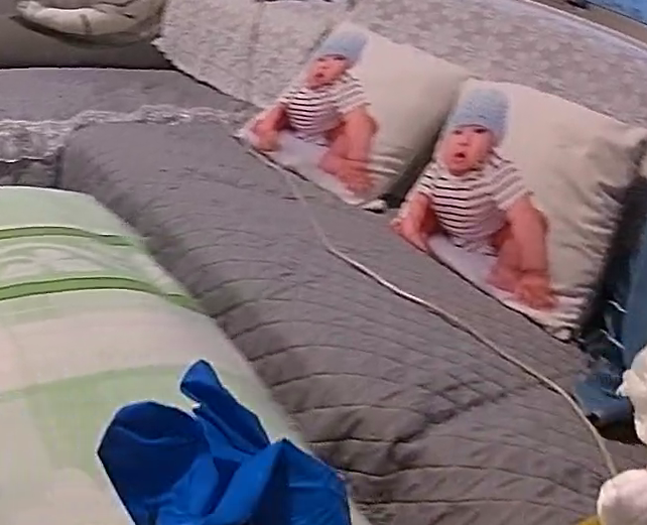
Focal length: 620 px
Operator: In terms of distance to the camera, which is greater: the point at x=82, y=96 or the point at x=231, y=90?
Robot: the point at x=231, y=90
Operator: Can you tell how far the point at x=523, y=413 is from the camera, in centimeters? No need to be exact.
Robot: ~69 cm
Operator: Say the depth of the point at x=356, y=176. (Unit: centimeters) No need to be exact.
Robot: ~119 cm
